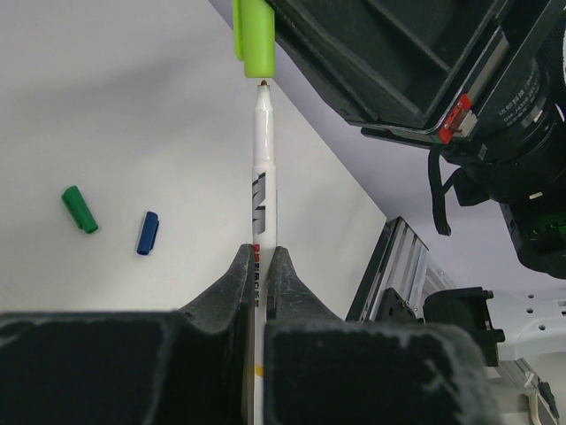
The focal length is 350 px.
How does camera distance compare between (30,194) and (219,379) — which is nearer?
(219,379)

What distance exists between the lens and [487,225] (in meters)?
0.63

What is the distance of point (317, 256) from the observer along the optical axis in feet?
1.55

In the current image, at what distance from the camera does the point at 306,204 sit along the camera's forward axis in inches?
20.07

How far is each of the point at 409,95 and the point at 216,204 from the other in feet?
0.96

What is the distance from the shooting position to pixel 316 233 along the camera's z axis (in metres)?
0.49

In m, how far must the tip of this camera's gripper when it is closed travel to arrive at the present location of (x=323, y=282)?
0.32

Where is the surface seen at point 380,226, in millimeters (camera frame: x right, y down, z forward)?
(179, 20, 628)

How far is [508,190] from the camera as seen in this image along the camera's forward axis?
21.2 cm

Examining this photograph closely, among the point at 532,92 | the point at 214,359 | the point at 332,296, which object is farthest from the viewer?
the point at 332,296

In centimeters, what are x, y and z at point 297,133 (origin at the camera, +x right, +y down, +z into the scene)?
(2.6, -13.7, 58.3)

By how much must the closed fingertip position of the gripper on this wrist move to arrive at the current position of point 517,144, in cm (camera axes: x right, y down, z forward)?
(12.2, -5.5, 3.0)

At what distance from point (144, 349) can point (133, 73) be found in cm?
44.2

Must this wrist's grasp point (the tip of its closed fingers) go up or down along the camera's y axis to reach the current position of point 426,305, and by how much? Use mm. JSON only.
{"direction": "down", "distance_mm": 89}

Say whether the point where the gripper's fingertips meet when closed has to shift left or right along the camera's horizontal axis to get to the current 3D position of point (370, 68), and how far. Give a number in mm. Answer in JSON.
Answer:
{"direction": "right", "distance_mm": 31}

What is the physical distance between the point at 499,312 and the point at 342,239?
228mm

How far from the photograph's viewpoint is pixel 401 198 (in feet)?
2.21

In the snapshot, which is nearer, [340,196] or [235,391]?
[235,391]

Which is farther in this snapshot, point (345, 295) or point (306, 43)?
point (345, 295)

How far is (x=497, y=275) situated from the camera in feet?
2.21

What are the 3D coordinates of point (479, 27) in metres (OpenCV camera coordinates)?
(0.076, -0.071, 0.131)

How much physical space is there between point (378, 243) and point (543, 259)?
383 mm

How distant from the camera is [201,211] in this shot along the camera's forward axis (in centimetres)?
38.0

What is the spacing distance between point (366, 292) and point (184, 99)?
0.37 m

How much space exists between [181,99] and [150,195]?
0.506 feet

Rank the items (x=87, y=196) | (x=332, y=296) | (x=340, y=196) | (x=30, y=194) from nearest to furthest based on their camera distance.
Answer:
(x=30, y=194), (x=87, y=196), (x=332, y=296), (x=340, y=196)

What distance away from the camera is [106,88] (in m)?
0.37
